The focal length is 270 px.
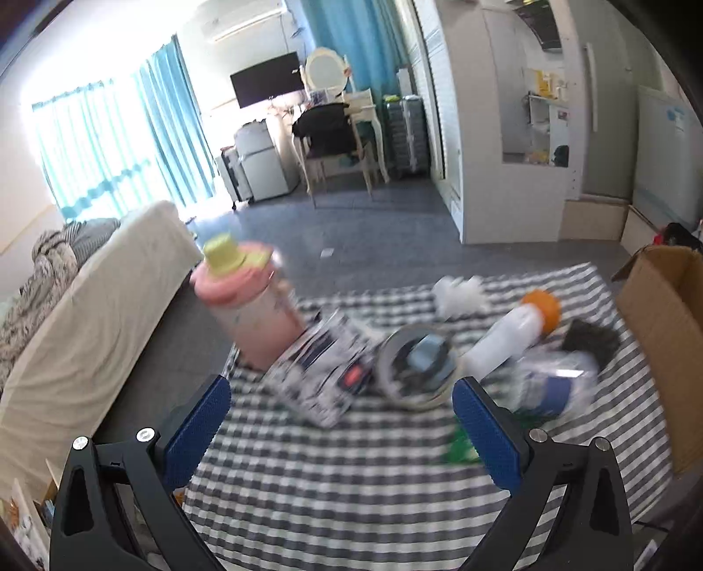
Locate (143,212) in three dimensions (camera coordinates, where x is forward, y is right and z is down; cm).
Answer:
(119.9, -114.3, -51.7)

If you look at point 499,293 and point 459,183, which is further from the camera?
point 459,183

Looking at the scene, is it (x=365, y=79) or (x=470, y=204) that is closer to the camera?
(x=470, y=204)

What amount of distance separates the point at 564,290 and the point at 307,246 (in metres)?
1.473

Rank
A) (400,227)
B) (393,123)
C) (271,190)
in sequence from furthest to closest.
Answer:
(271,190)
(393,123)
(400,227)

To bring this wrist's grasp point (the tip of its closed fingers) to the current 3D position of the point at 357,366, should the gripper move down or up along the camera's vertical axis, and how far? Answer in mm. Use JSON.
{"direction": "down", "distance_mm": 29}

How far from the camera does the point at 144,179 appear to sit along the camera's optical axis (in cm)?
253.7

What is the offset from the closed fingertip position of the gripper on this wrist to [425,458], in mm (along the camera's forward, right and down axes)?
(71, 75, 103)

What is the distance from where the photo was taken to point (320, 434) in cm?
24.4

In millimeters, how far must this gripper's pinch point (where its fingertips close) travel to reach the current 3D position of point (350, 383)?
135

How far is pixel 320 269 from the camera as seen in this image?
1392mm

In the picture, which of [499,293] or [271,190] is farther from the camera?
[271,190]

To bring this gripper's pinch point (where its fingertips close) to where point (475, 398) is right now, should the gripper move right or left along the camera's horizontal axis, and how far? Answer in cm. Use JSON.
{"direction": "right", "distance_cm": 5.0}

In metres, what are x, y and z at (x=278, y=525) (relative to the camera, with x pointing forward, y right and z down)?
(0.179, -0.057, 0.204)

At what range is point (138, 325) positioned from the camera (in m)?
1.121

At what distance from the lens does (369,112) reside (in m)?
1.791

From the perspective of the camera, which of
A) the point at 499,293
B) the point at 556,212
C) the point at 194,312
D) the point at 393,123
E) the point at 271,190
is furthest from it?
the point at 271,190

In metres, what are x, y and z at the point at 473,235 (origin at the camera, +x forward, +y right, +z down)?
(1.237, 0.676, -0.339)

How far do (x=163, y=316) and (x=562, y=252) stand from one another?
7.645 feet

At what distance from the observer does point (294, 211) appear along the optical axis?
2.103m

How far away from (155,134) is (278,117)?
1.839 m

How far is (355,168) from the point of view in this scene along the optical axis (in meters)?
2.468

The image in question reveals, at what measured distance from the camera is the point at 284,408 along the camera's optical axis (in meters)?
0.272

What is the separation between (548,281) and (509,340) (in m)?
0.149

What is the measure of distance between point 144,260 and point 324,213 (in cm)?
127.4

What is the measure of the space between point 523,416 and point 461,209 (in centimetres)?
128.9

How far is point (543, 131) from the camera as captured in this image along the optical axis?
1758 millimetres
